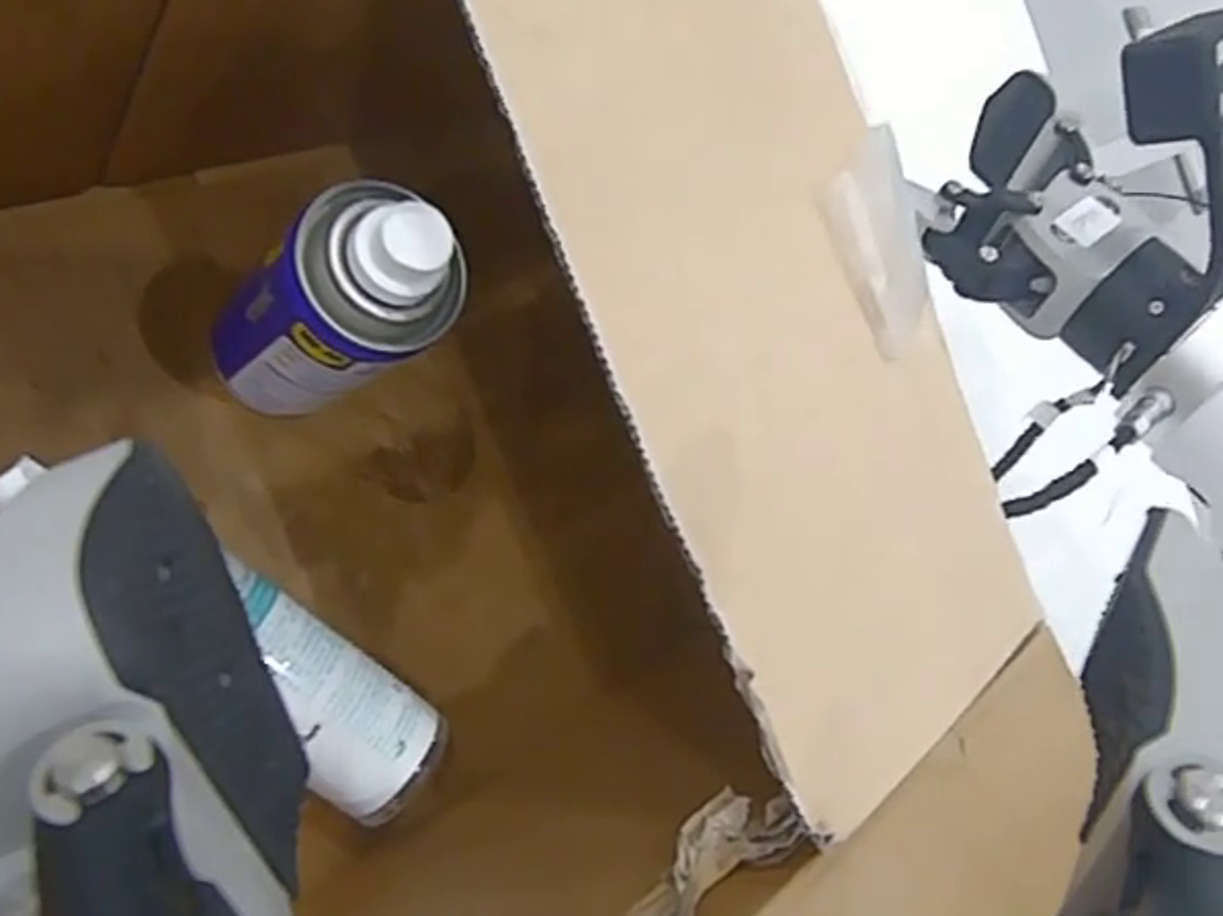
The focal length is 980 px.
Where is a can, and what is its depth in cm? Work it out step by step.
Pixel: (363, 279)
Edges: (289, 231), (381, 369)
Apparent size = √((381 - 289)² + (369 - 231)²) = 166 px
Actual size ≈ 3.9 cm
Distance from the camera = focal length × actual size / apparent size = 980 × 3.9 / 166 = 23.0 cm
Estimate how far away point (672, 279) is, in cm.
21.5
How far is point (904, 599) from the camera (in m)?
0.246
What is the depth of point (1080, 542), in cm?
60.1
